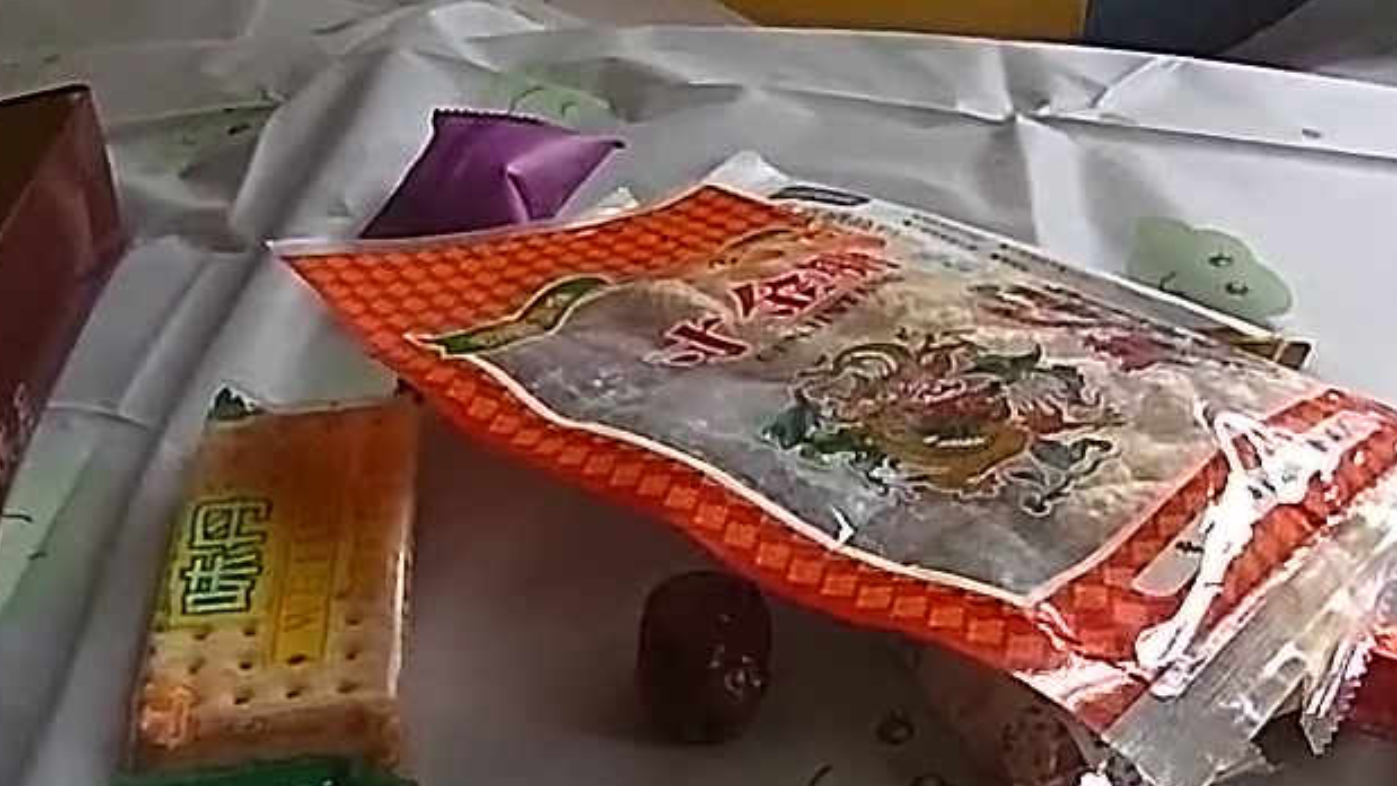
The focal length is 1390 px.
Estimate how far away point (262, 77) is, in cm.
43.3
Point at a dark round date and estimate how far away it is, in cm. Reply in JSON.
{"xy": [700, 662], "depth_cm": 23.2}
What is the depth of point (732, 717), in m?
0.236
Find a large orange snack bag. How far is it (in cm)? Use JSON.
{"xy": [921, 409], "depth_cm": 23.4}
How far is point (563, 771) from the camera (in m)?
0.235
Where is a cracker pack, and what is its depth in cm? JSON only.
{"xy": [278, 590], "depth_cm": 23.2}
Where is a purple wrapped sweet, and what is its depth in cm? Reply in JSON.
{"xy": [493, 172], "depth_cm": 32.9}
